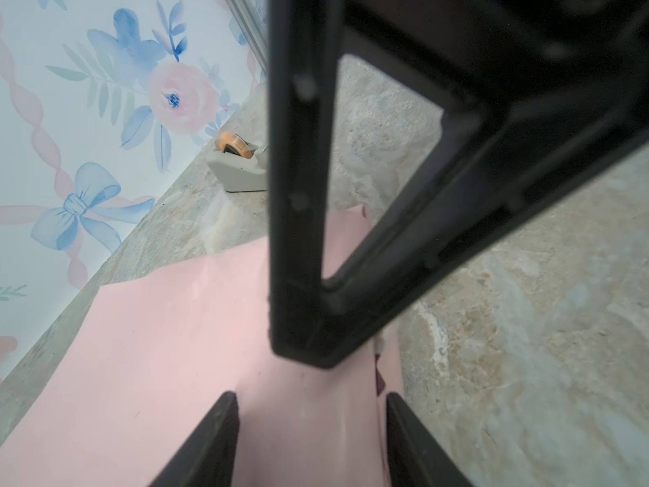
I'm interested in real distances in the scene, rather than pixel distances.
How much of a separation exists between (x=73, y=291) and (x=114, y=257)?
8.8cm

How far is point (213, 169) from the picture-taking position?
36.0cm

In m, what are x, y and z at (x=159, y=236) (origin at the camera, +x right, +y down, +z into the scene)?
(-0.249, -0.009, 0.402)

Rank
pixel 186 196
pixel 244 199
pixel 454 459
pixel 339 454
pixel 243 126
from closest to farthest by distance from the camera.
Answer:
1. pixel 339 454
2. pixel 454 459
3. pixel 244 199
4. pixel 186 196
5. pixel 243 126

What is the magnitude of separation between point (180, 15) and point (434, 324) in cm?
69.0

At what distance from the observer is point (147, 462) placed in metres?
0.100

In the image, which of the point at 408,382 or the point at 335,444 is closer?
the point at 335,444

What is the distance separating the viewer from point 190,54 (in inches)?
21.91

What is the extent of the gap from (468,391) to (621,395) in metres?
0.055

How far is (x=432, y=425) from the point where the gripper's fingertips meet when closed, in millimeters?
77

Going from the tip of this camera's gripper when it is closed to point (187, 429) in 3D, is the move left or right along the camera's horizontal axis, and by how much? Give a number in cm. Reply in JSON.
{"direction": "left", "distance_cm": 4.8}

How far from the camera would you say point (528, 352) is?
136 mm

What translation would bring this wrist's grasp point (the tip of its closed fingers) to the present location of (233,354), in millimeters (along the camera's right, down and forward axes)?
(-32, -11, 16)

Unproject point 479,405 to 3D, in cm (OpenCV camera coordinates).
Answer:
(7.4, 7.2, 13.1)

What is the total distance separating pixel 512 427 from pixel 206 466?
0.128m

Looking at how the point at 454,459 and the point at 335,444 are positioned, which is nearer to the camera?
the point at 335,444

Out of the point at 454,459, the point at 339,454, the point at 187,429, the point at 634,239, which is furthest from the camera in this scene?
the point at 634,239

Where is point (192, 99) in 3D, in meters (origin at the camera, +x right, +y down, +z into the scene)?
(-0.277, -0.280, 0.565)

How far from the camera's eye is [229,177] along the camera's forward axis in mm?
356

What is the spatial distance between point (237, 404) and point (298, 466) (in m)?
0.029

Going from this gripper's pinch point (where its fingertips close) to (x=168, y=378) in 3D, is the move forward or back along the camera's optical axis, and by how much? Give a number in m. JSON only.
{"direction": "forward", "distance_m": 0.026}

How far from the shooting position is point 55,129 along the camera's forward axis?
408 mm

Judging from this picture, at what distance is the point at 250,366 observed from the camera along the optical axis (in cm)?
10.0

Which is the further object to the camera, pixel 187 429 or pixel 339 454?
pixel 187 429

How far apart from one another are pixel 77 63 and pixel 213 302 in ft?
1.754

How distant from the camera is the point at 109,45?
0.453 m

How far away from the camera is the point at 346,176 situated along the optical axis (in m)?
0.284
